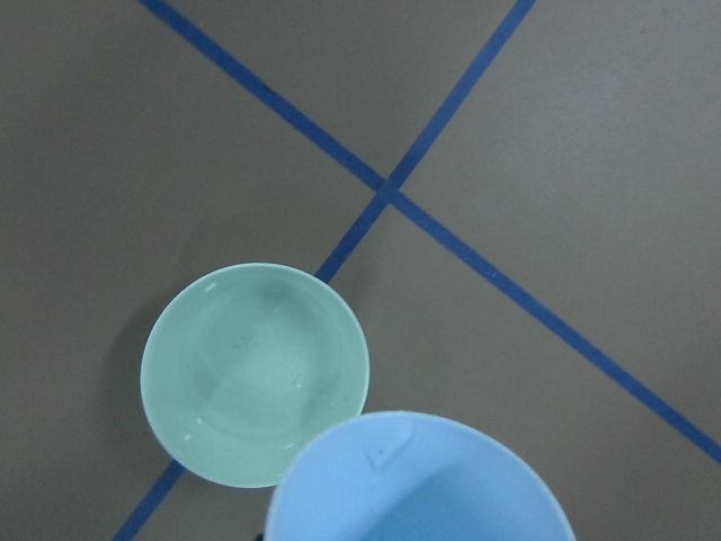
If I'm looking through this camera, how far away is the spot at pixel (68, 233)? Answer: approximately 30.8 cm
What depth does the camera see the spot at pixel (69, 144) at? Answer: approximately 30.5 cm
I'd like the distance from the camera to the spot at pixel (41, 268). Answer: approximately 30.7 cm
